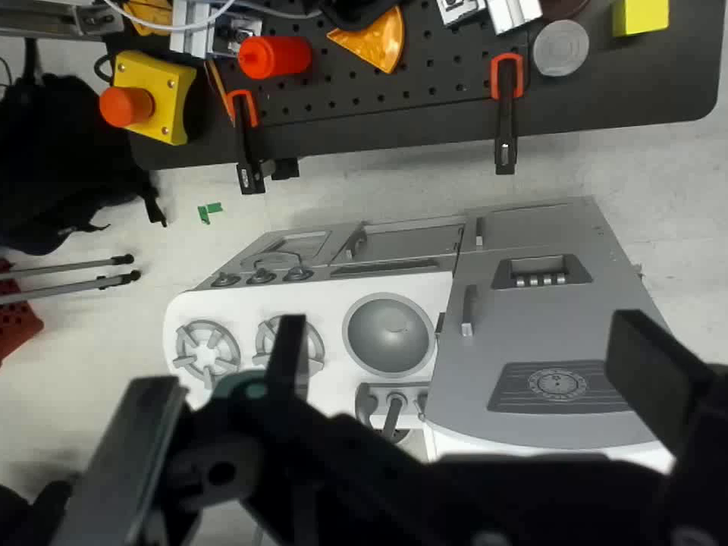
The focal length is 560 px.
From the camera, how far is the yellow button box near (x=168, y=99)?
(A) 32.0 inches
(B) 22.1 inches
(B) 22.1 inches

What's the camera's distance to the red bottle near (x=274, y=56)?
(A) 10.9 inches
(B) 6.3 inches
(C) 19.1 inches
(C) 19.1 inches

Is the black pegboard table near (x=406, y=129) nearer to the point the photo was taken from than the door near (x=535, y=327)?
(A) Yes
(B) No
(A) Yes

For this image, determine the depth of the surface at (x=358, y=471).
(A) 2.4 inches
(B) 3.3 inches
(B) 3.3 inches

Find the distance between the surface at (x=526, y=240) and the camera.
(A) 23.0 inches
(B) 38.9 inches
(B) 38.9 inches

